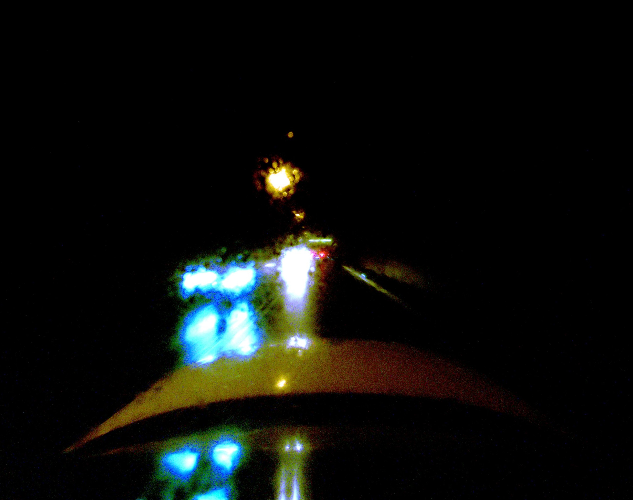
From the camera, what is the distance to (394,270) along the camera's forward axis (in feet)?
36.6

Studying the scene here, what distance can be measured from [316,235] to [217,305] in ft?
223

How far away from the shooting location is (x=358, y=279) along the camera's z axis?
12271 millimetres

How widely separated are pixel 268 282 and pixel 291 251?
25.3 meters

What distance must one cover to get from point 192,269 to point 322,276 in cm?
6556

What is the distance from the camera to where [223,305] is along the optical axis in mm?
9493

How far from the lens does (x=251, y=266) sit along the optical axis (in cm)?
1004

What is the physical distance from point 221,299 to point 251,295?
117 cm

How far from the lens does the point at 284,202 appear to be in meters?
17.4

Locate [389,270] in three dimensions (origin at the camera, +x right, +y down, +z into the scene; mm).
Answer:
(3538, 1123, 12218)

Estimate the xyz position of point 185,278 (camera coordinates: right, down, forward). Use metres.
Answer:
(-6.61, 1.45, 11.54)

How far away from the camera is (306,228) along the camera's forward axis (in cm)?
7672

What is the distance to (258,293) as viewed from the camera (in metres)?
9.94

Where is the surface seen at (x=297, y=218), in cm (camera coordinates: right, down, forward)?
(-238, -306, 2443)

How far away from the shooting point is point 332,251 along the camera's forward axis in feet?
253

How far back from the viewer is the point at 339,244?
77.1 metres
